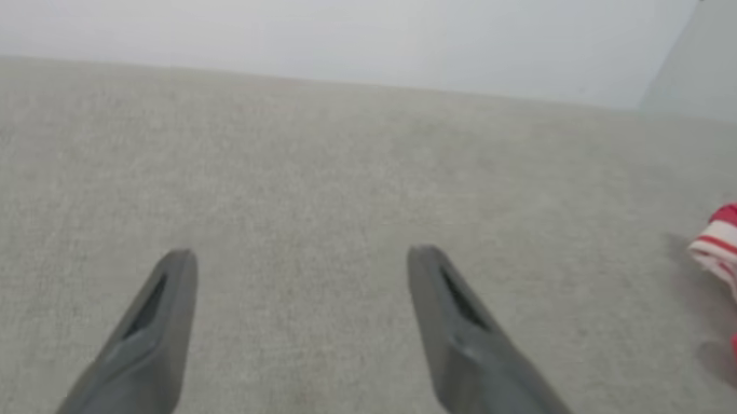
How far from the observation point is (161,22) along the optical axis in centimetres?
51.1

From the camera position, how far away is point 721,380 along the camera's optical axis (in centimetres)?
23.1

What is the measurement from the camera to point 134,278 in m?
0.20

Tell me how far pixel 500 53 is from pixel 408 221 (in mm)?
466

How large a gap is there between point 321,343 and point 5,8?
483 mm

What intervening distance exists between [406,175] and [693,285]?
14.9 cm

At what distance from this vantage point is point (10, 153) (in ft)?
0.78

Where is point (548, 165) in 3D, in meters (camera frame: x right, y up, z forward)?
(0.111, 0.026, 0.343)

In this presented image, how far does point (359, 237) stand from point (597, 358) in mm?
107

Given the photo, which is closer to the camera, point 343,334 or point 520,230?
point 343,334

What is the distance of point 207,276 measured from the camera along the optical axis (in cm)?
20.5

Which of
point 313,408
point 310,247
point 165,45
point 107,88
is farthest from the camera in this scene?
point 165,45

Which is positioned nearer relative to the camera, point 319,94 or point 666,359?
point 666,359

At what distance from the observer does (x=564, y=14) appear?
65.2cm

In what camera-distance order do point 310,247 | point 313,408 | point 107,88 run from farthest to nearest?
1. point 107,88
2. point 310,247
3. point 313,408

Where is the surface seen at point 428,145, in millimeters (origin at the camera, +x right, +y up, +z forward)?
(36, 38, 330)

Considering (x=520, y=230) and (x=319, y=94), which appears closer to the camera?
(x=520, y=230)

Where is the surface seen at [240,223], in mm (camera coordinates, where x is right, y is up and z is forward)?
(-57, -8, 232)

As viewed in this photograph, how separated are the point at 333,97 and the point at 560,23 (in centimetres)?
41.3

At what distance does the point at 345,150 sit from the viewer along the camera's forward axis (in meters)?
0.30

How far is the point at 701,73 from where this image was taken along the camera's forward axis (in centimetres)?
74.4

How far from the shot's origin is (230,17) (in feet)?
1.74

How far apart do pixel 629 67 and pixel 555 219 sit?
1.785 feet
